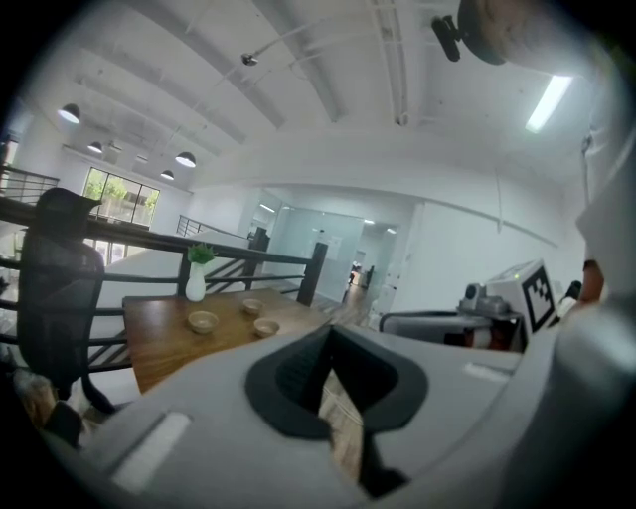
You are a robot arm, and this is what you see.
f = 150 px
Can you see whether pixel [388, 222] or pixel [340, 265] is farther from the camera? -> pixel [340, 265]
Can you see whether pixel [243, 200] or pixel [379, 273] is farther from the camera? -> pixel [379, 273]
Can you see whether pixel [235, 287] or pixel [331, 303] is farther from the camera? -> pixel [331, 303]
